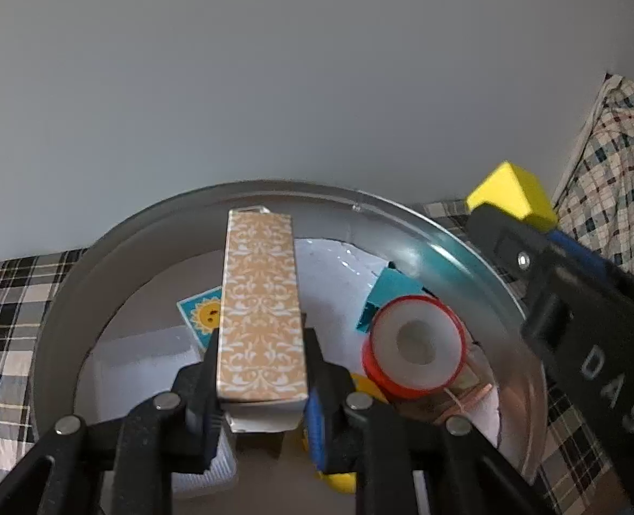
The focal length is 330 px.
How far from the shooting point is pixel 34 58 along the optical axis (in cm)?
13.9

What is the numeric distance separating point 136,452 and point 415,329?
0.474 feet

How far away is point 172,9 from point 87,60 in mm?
72

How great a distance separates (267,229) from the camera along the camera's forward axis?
0.409ft

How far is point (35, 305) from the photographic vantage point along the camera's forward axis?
0.611 ft

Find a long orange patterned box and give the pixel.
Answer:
[261,313]

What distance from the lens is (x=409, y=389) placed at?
147 mm

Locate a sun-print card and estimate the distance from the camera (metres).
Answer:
(202, 313), 0.171 metres

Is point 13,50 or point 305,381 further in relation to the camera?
point 13,50

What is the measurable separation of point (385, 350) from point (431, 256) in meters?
0.105

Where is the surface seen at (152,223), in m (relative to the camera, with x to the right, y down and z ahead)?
(-0.106, -0.022, 0.193)

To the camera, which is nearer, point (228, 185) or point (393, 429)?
point (393, 429)

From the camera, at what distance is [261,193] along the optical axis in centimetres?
23.9

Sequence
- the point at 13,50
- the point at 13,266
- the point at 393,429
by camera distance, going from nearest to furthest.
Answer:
the point at 393,429 < the point at 13,50 < the point at 13,266

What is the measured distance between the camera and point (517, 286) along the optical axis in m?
0.294

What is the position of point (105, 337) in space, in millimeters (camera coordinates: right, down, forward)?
(-129, 51, 170)

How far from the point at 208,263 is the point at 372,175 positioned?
0.188 meters

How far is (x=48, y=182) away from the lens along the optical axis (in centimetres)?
20.3

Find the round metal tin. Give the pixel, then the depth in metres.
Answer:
(67, 297), 0.133 metres

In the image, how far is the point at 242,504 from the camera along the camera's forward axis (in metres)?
0.123
